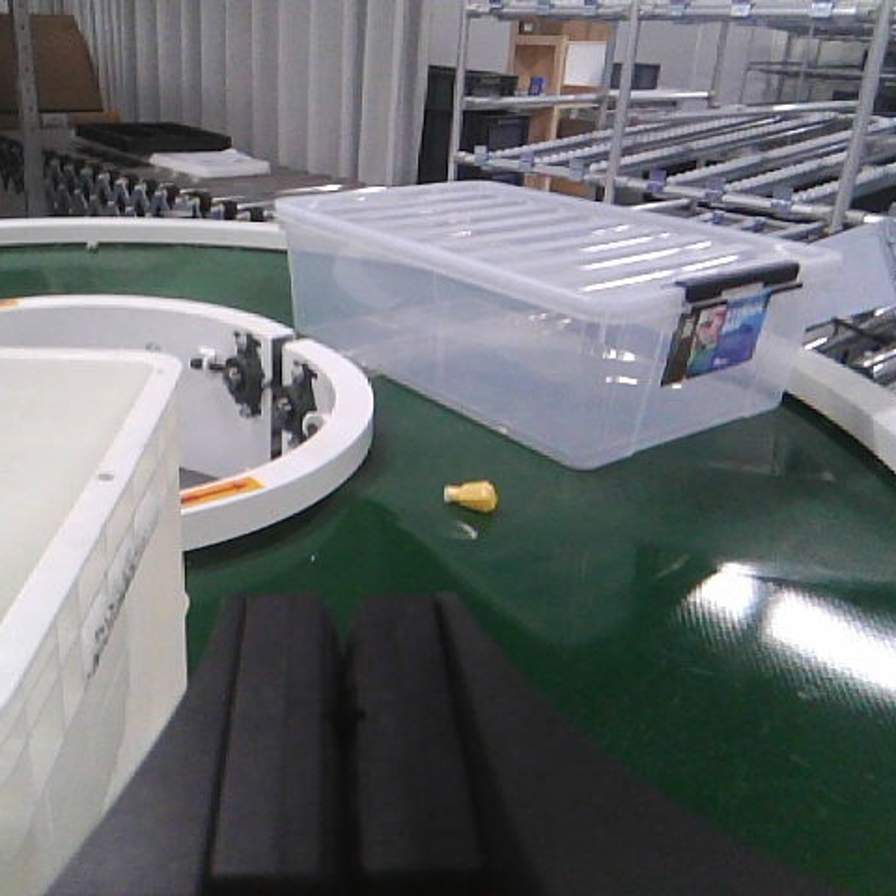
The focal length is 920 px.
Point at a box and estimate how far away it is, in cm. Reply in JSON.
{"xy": [559, 318], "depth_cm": 83.6}
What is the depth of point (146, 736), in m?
0.460
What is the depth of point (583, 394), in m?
0.837
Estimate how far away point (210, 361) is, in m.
1.211
